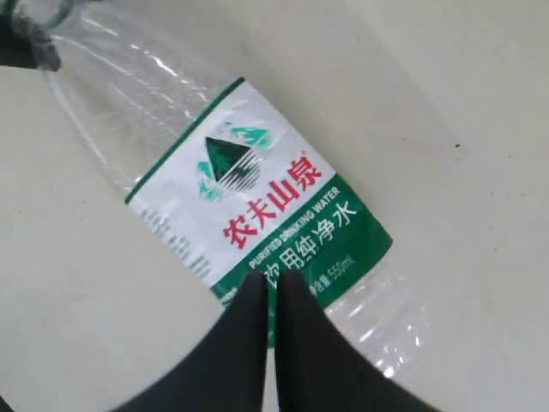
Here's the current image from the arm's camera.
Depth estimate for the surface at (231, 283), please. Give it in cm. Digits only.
16.6
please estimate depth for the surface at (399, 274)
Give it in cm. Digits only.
20.6
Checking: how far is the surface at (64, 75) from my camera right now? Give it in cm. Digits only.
21.9
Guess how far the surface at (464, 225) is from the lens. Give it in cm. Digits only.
19.2
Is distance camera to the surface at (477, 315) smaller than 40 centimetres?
Yes
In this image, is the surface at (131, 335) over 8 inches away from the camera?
Yes
